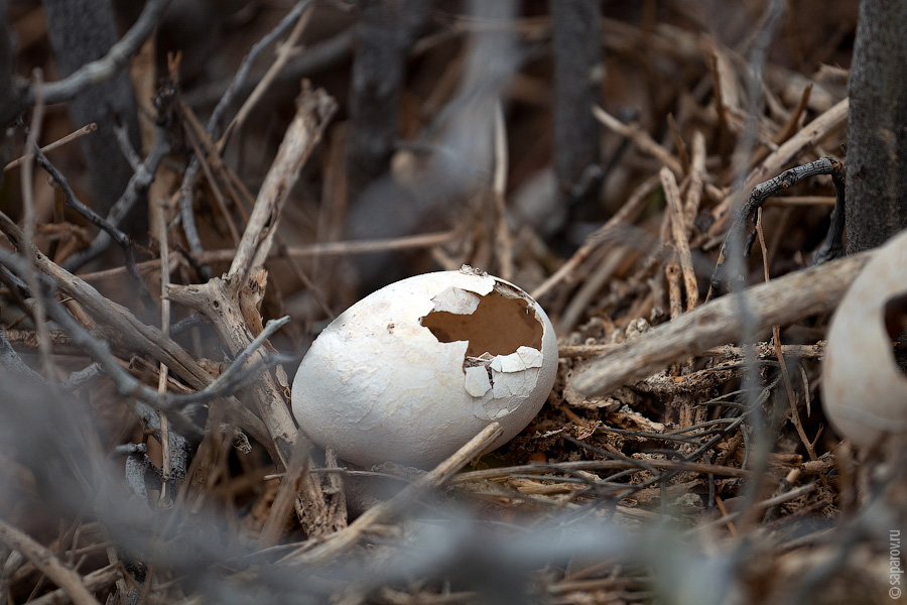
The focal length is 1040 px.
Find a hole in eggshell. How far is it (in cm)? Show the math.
Location: (490, 325)
Endpoints: (422, 325), (541, 324)
Size in pixels = √((541 - 422)² + (325 - 324)²) = 119 px
Actual size ≈ 3.3 cm
Depth = focal length · actual size / size in pixels = 1040 · 3.3 / 119 = 28.8 cm
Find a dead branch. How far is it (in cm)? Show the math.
Location: (722, 324)
Endpoints: (572, 384), (869, 257)
Size in pixels = √((869 - 572)² + (384 - 257)²) = 323 px
Actual size ≈ 6.9 cm
Depth = focal length · actual size / size in pixels = 1040 · 6.9 / 323 = 22.2 cm
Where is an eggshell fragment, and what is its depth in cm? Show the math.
Location: (425, 369)
Endpoints: (294, 411), (552, 329)
Size in pixels = √((552 - 294)² + (411 - 329)²) = 271 px
Actual size ≈ 6.9 cm
Depth = focal length · actual size / size in pixels = 1040 · 6.9 / 271 = 26.5 cm
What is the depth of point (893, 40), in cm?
24.5
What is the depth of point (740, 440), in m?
0.273
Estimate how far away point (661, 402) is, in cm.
30.1
